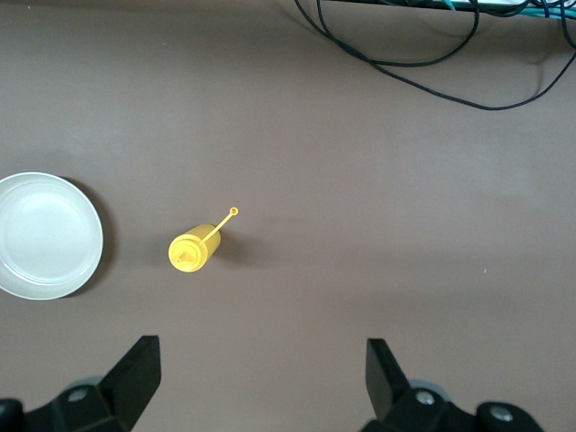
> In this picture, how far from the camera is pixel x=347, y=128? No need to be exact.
approx. 57 cm
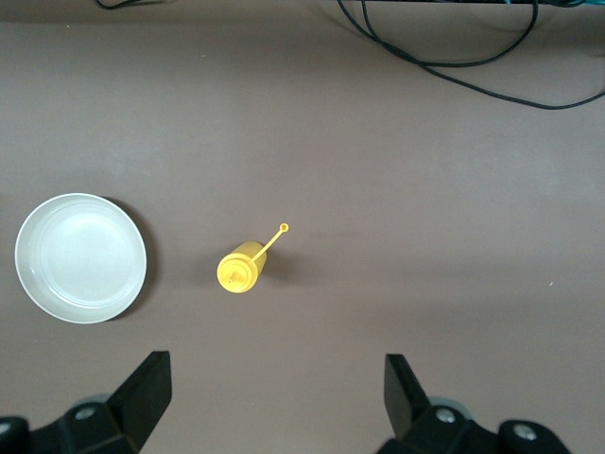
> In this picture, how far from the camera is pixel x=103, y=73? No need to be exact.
approx. 55 cm
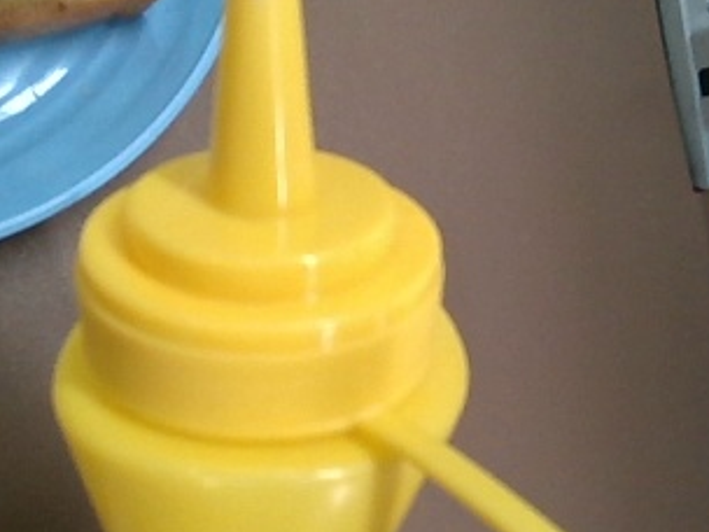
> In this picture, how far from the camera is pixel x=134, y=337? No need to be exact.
approx. 9 cm
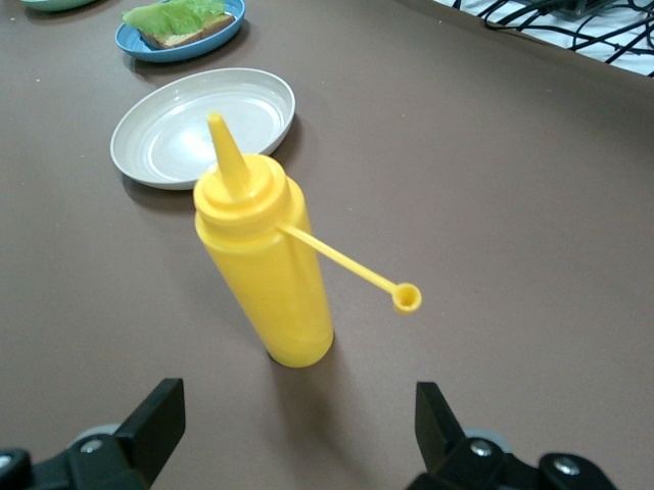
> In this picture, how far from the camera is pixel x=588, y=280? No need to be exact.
approx. 28 cm
